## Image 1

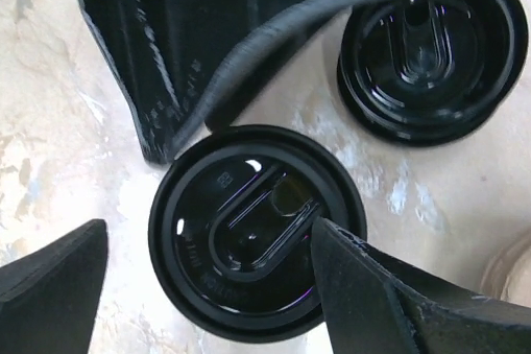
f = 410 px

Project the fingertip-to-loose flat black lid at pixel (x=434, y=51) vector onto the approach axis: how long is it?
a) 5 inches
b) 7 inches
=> a
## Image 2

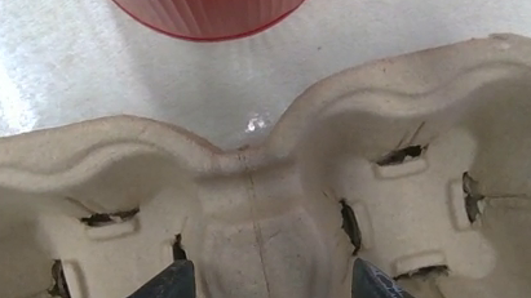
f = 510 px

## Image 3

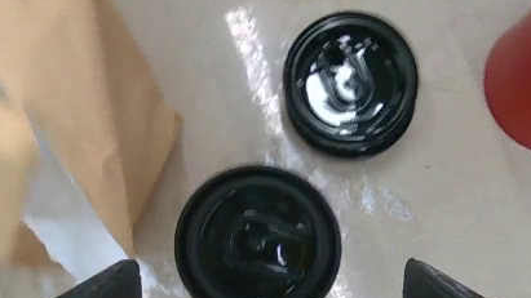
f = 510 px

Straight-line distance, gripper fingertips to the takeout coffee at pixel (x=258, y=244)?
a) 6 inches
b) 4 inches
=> b
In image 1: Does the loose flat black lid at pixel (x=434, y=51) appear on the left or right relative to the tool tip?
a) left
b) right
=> b
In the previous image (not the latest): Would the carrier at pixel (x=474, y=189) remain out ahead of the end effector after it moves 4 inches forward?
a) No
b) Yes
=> a
